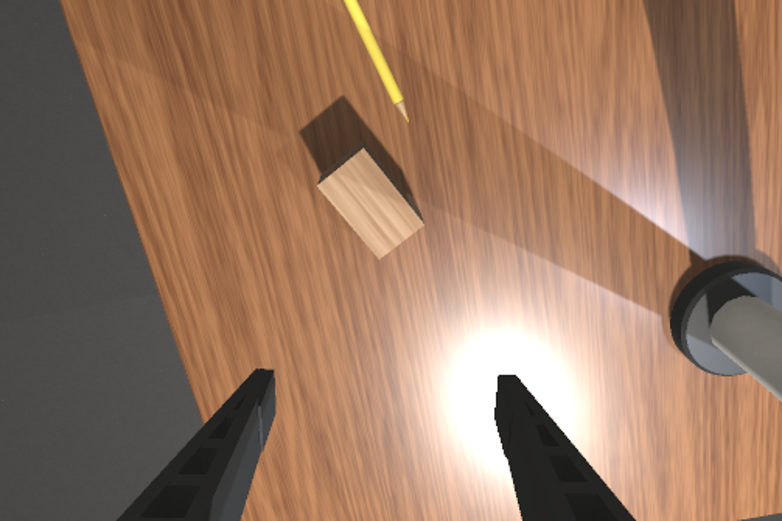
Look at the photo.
in-plane offset from the gripper axis to the pen @ <377, 55> (mm; use signs: + is right and down) ... -9, -78
wrist-cam vertical offset from the gripper axis to the surface at <631, 445> (mm; use signs: + is down) ... 233
the block @ <370, 199> sideways correction (mm; positive means right) ... -13
camera-to-block @ <370, 199> distance (mm) ... 393
